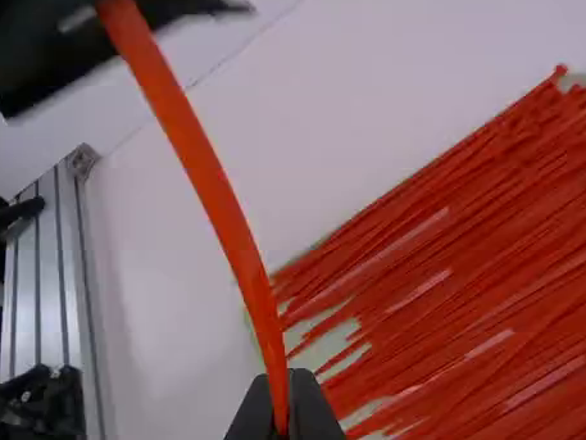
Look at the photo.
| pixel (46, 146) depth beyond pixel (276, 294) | 10.1 in. |
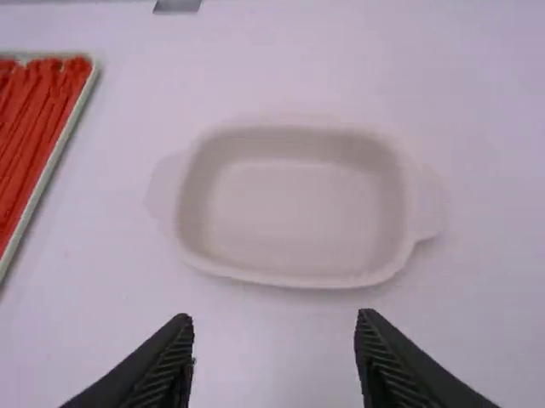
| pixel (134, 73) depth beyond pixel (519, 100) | 2.6 in. |
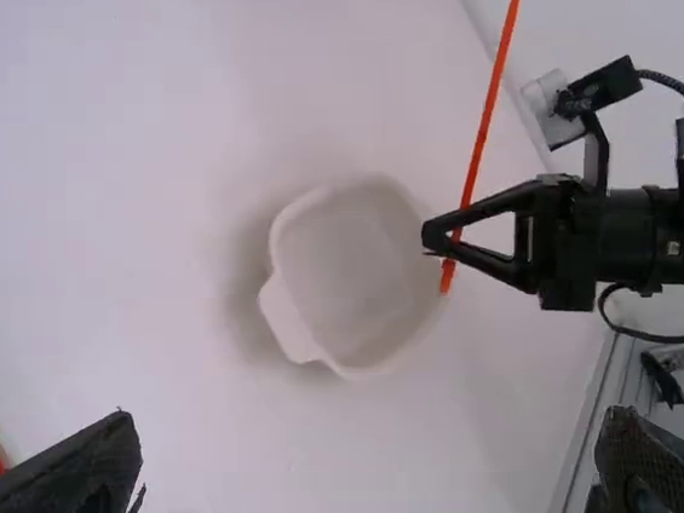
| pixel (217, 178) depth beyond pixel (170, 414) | 3.1 in. |
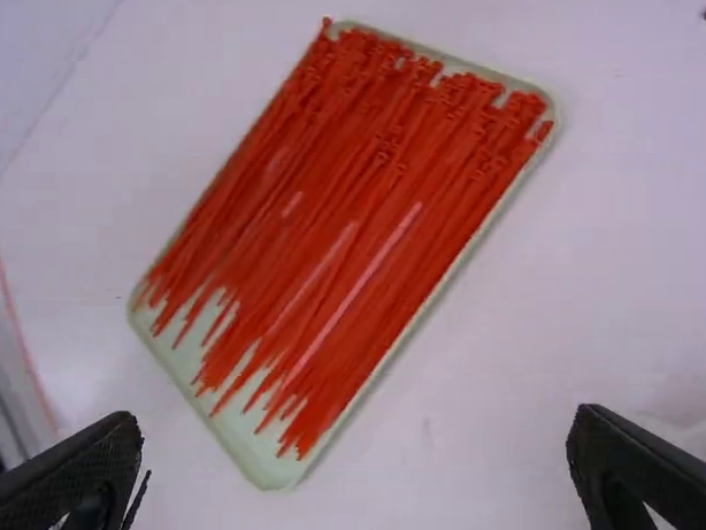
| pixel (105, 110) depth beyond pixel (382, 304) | 10.0 in. |
